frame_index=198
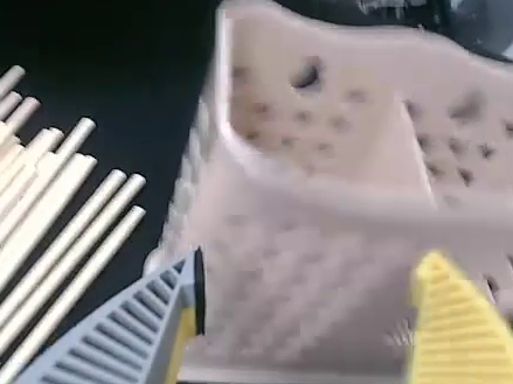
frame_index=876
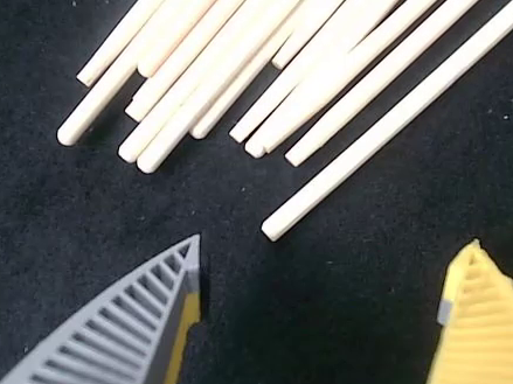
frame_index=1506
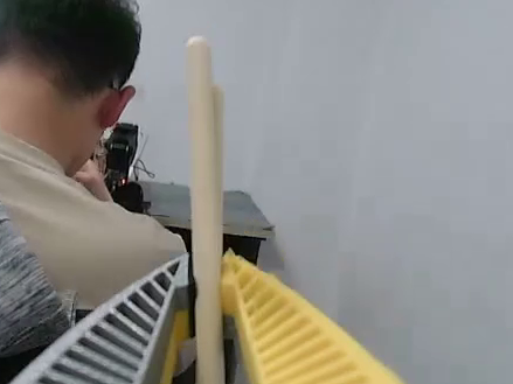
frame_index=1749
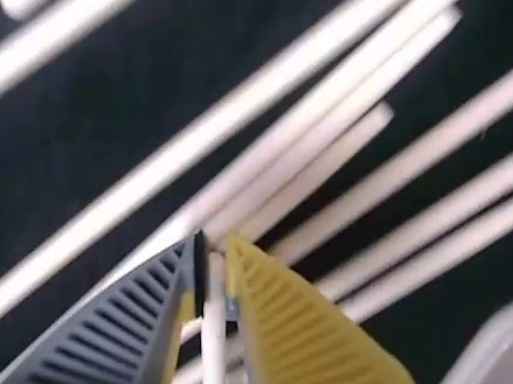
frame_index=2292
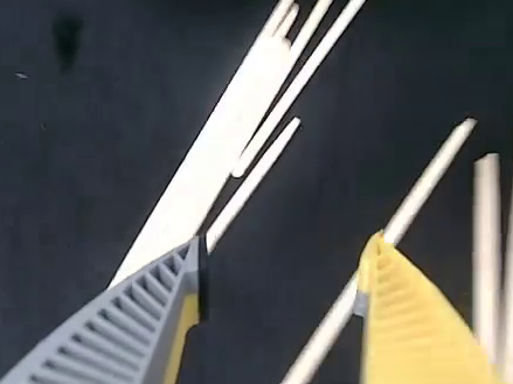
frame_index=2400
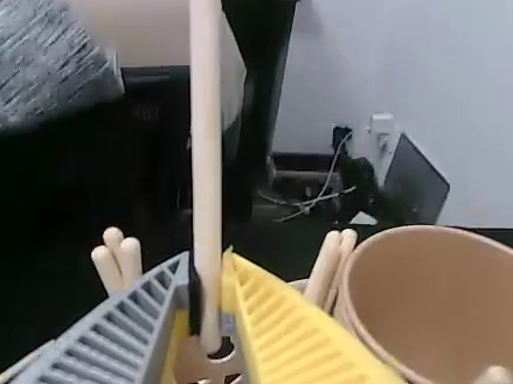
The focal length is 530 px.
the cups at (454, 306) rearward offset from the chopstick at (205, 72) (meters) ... 0.102
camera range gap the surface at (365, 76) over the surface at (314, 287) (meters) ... 1.544
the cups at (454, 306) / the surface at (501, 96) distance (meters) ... 1.013
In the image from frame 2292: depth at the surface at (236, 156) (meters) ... 0.259
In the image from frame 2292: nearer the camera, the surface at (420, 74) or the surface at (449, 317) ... surface at (449, 317)
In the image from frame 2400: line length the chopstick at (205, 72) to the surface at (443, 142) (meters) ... 1.287
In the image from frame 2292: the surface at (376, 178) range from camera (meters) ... 0.253
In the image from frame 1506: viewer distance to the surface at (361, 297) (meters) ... 1.593
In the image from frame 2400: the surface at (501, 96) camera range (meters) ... 1.108
